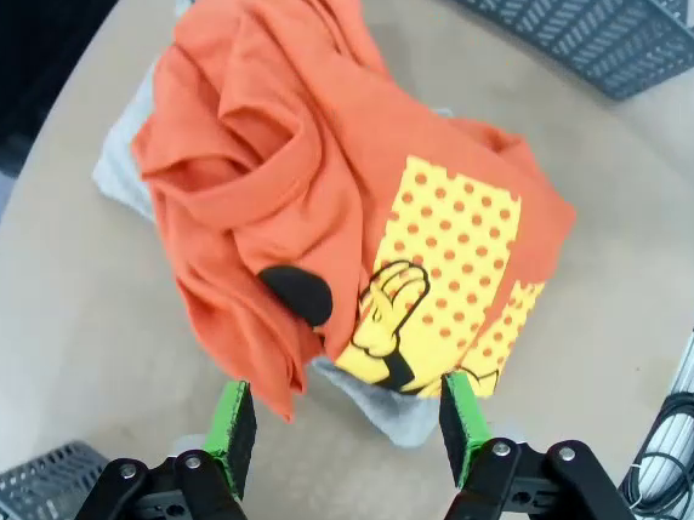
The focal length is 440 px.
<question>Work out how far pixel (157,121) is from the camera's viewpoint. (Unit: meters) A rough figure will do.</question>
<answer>About 0.21 m</answer>
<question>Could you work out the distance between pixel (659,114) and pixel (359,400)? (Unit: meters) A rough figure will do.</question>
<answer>About 0.36 m</answer>
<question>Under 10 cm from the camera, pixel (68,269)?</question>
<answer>Nope</answer>
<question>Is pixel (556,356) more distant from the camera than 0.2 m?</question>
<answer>Yep</answer>
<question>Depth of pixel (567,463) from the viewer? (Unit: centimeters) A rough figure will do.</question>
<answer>About 9 cm</answer>
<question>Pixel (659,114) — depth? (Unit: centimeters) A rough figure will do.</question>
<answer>About 32 cm</answer>
